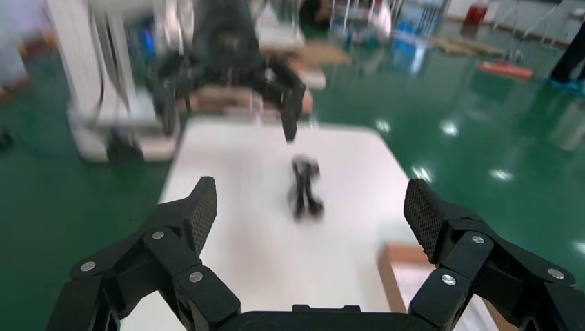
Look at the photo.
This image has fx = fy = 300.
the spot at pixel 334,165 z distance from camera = 760 mm
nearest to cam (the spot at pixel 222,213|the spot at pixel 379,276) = the spot at pixel 379,276
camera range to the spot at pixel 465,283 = 81 mm
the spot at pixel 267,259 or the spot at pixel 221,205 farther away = the spot at pixel 221,205
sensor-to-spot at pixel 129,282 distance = 93 mm
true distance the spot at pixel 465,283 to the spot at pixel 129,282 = 98 mm
